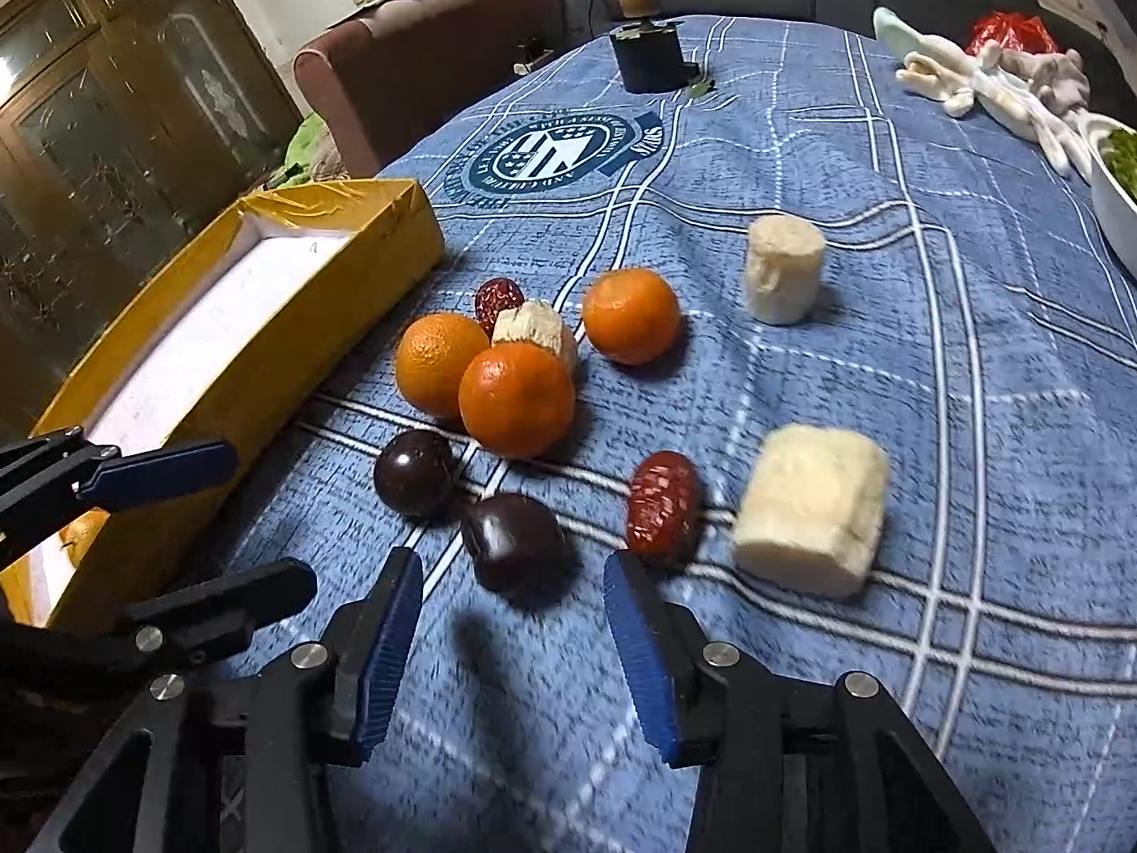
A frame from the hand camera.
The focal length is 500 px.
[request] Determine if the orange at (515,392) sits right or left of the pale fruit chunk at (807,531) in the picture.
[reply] left
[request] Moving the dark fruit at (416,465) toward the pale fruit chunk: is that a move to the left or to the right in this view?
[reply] right
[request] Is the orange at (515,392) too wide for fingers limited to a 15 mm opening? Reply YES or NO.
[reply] YES
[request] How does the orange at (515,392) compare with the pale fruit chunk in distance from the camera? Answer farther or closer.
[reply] farther
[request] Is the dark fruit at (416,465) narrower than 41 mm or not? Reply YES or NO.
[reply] YES
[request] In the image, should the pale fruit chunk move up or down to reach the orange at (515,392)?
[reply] up
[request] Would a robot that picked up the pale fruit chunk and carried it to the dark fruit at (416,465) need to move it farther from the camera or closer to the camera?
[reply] farther
